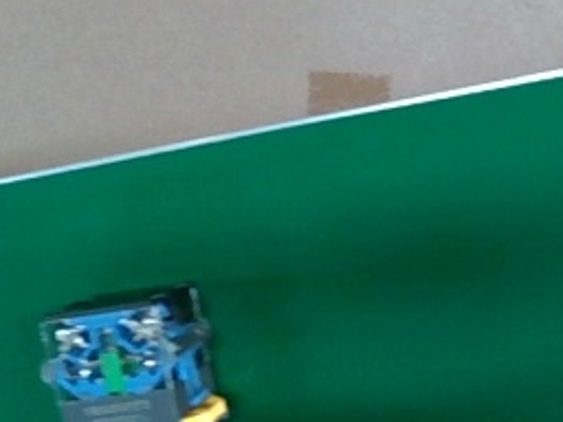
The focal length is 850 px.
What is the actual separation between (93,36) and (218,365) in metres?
0.139

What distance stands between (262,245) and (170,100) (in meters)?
0.099

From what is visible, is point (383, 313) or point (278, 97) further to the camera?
point (278, 97)

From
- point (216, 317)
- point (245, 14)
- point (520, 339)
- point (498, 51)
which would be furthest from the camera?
point (245, 14)

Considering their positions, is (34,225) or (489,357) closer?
(489,357)

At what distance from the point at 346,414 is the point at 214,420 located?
1.46 inches

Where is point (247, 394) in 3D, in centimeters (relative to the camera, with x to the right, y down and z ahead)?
(-0.9, 5.3, 25.3)

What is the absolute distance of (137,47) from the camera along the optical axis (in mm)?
323

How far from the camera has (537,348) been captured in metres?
0.230

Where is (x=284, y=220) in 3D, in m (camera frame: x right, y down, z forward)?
(0.002, 0.003, 0.243)

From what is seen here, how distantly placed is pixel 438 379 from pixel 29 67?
7.63 inches

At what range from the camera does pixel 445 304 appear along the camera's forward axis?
23.4cm

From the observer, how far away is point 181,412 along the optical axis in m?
0.236

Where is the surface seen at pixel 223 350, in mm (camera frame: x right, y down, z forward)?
(-16, 40, 253)

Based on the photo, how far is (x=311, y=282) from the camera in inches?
9.58

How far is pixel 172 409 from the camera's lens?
23.6cm

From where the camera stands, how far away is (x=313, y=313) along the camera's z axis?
0.803 feet

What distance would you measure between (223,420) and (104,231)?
0.211 ft

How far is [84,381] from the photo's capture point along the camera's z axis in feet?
0.791

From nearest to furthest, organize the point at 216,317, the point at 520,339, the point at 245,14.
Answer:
the point at 520,339, the point at 216,317, the point at 245,14

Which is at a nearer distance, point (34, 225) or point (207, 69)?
point (34, 225)

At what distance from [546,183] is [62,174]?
0.446ft

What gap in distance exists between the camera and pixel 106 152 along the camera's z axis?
33.3cm
